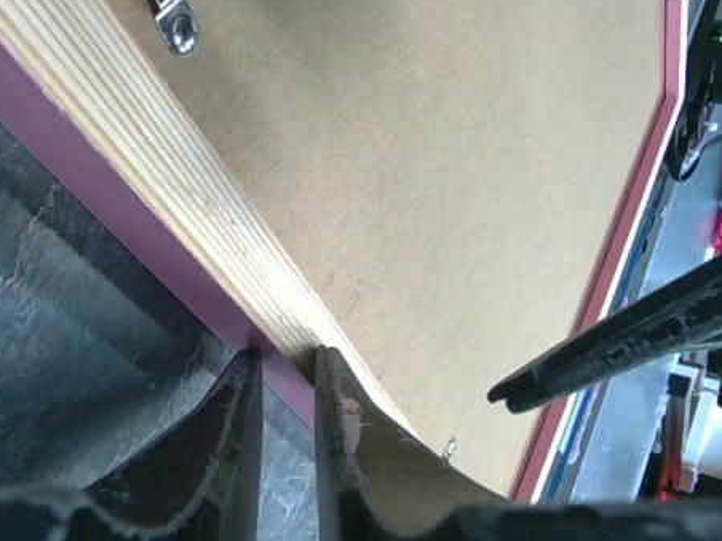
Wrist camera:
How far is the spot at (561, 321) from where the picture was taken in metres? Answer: ~0.361 m
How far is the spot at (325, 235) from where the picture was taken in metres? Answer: ~0.164 m
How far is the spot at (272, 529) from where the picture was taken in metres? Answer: ~0.186 m
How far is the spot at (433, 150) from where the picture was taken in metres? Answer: ~0.204 m
